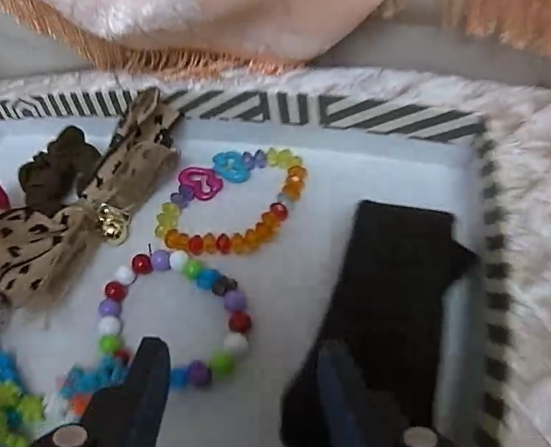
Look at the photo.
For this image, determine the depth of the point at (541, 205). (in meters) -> approx. 0.20 m
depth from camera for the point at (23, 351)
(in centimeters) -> approx. 18 cm
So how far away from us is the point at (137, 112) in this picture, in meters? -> approx. 0.22 m
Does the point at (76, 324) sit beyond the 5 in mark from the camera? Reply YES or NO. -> YES
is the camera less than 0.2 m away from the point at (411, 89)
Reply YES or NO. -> NO
